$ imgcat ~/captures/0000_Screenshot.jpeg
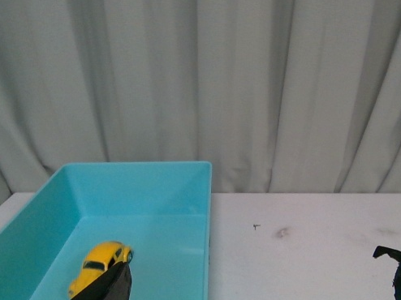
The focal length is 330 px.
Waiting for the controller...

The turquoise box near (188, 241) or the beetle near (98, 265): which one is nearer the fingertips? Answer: The beetle.
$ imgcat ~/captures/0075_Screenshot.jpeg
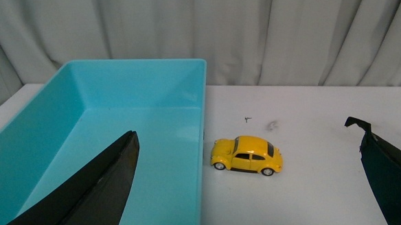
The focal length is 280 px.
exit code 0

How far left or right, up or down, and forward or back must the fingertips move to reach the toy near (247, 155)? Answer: 0.031 m to the right, then 0.224 m down, then 0.202 m forward.
